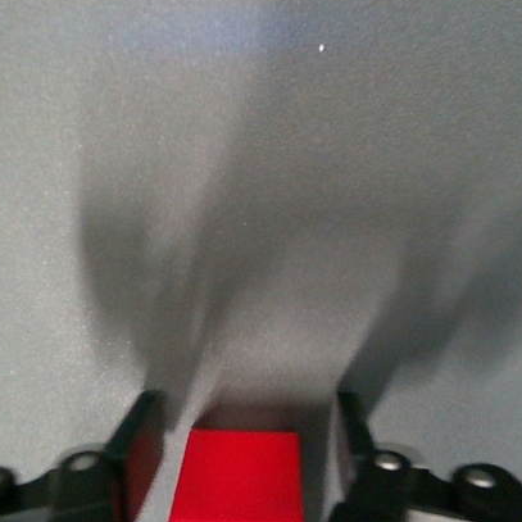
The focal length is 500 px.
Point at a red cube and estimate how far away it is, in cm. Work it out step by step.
Position in the image: (241, 493)
Edge pixels: (176, 492), (302, 492)
Apparent size = 302 - 176 = 126 px
Actual size ~ 3.2 cm
Depth = focal length * actual size / apparent size = 500 * 3.2 / 126 = 12.7 cm
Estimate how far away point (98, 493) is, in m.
0.103
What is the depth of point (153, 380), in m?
0.146
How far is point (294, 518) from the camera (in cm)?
12.0
